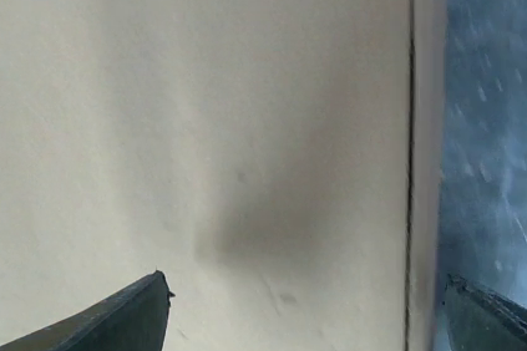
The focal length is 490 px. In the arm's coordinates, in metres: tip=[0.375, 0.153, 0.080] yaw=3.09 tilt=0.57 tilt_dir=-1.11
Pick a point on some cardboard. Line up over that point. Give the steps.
Cardboard: pixel (203, 106)
Going straight down, the gripper lands at: (305, 284)
Error right in the image ≈ -0.031 m
Error up in the image ≈ 0.052 m
Image right, in the arm's axes = (cos(yaw), sin(yaw)) = (cos(3.09), sin(3.09)) = (-0.999, 0.052)
Image up, in the arm's axes = (-sin(yaw), cos(yaw)) = (-0.052, -0.999)
Move = error right * image right + error up * image up = -0.031 * (-0.999, 0.052) + 0.052 * (-0.052, -0.999) = (0.028, -0.054) m
New position = tip + move = (0.375, 0.153) + (0.028, -0.054) = (0.403, 0.099) m
Length of the move = sqrt(0.028^2 + (-0.054)^2) = 0.061 m
Lined up already (within 0.02 m)? 0.061 >= 0.02, so no
